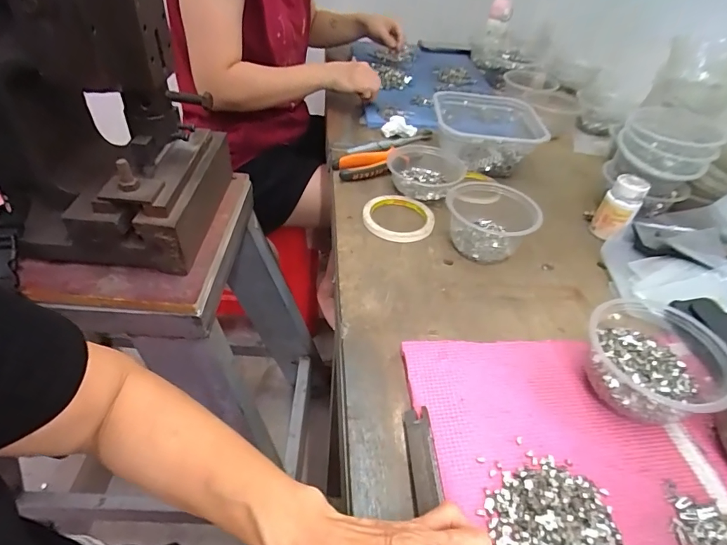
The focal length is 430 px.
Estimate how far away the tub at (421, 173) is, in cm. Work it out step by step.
Endpoints: (388, 168), (466, 168)
Real size ≈ 11.8 cm
Size in pixels = 466 − 388 = 78 px
Depth = focal length × real size / size in pixels = 430 × 11.8 / 78 = 65.1 cm
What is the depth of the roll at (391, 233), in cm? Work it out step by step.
Endpoints: (362, 214), (434, 224)
Real size ≈ 10.1 cm
Size in pixels = √((434 − 362)² + (224 − 214)²) = 73 px
Depth = focal length × real size / size in pixels = 430 × 10.1 / 73 = 59.5 cm
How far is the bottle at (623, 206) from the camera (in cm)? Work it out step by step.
Endpoints: (637, 176), (601, 239)
Real size ≈ 10.0 cm
Size in pixels = √((637 − 601)² + (239 − 176)²) = 73 px
Depth = focal length × real size / size in pixels = 430 × 10.0 / 73 = 58.9 cm
